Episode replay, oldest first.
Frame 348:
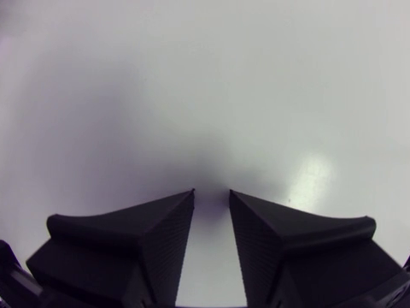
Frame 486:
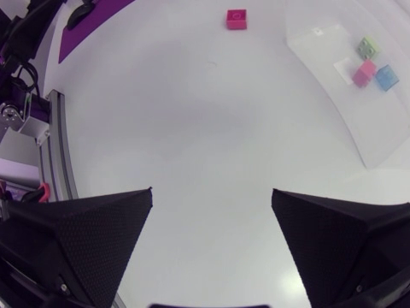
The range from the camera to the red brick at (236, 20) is 255 mm.
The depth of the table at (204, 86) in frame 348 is 116 mm.
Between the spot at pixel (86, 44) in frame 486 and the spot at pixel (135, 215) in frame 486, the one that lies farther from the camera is the spot at pixel (86, 44) in frame 486.
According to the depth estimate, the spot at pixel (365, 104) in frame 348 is 110 mm from the camera.
